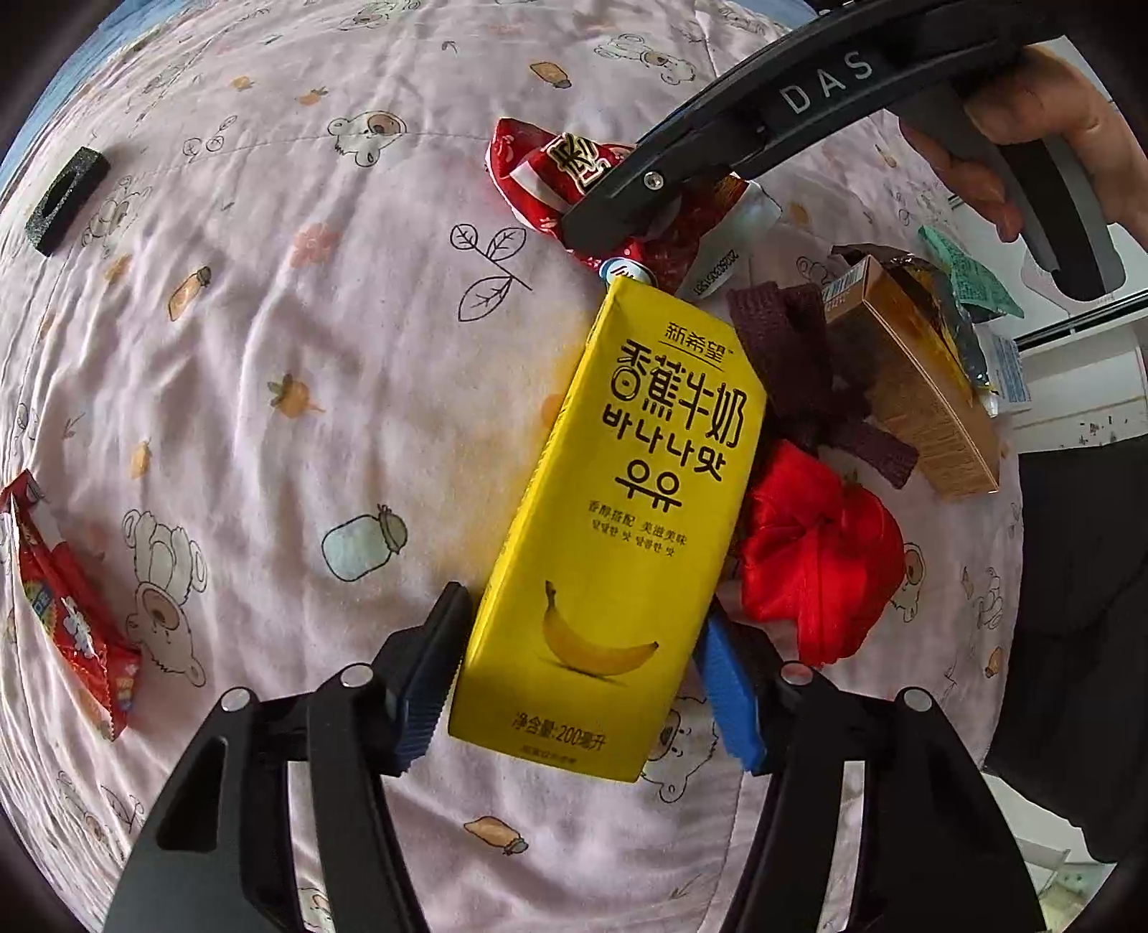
What's the depth of the brown cardboard box at [919, 381] in this frame? The distance from the camera to the brown cardboard box at [919, 381] is 13.5 cm.
What's the depth of the red cloth at [819, 568] in this frame? The distance from the camera to the red cloth at [819, 568] is 11.6 cm.
What's the depth of the yellow banana milk carton at [618, 532] in this frame? The distance from the camera to the yellow banana milk carton at [618, 532] is 9.5 cm.
